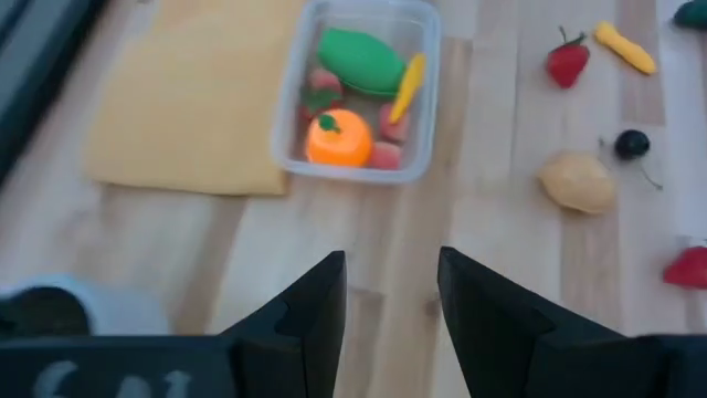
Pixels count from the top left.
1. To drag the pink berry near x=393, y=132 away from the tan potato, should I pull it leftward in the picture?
Yes.
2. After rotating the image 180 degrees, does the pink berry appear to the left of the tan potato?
No.
